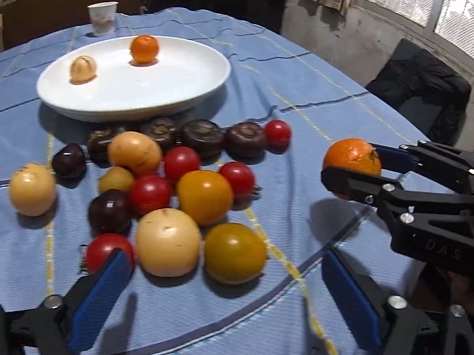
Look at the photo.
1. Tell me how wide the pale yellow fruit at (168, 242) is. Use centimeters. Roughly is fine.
The pale yellow fruit at (168, 242): about 4 cm.
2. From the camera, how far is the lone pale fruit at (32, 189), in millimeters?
Approximately 137 mm.
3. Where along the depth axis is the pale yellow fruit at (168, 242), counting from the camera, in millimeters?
130 mm or so.
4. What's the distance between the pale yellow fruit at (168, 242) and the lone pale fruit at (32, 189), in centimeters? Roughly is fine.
Just about 11 cm.
